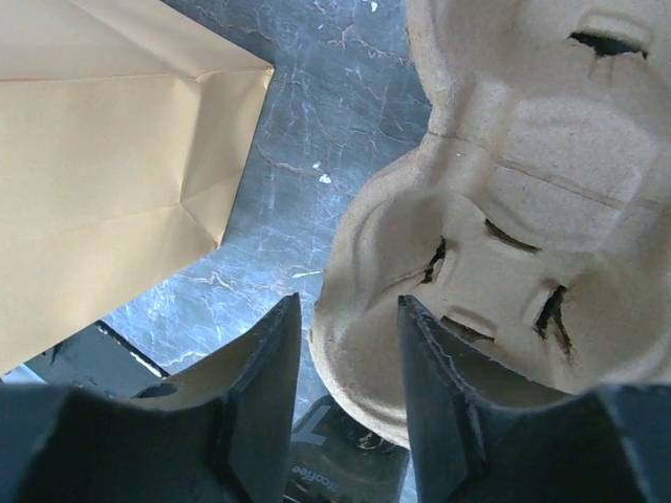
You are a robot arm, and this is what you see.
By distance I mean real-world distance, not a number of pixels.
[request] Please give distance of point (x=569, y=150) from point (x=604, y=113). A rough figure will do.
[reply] Estimated: 10 mm.
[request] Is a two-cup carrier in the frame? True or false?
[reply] true
